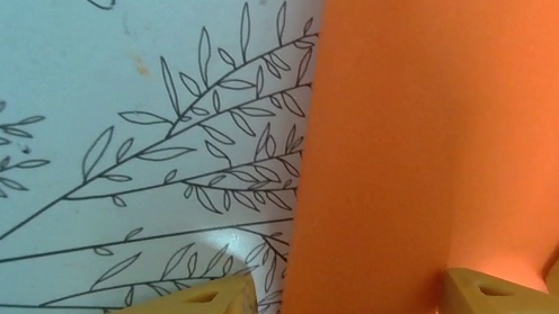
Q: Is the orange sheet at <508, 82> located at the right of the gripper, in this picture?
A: yep
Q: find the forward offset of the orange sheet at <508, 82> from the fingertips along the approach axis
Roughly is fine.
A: Approximately 0.01 m.
